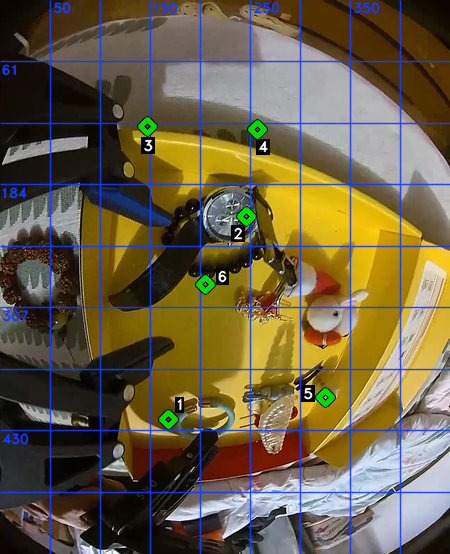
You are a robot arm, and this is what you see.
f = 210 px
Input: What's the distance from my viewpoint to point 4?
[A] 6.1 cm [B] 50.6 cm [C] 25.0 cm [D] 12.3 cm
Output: D
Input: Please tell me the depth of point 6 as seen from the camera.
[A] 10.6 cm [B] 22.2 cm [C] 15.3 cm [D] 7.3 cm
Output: C
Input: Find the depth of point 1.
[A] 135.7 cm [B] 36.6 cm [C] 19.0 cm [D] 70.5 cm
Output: C
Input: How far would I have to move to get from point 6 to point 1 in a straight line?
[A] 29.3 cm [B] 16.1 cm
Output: B
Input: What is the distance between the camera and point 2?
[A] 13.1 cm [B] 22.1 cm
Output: A
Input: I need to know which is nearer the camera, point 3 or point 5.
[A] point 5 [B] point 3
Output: B
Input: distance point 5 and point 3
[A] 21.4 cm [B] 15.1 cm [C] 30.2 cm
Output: C
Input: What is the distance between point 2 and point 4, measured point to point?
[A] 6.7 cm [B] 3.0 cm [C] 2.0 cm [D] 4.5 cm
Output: A
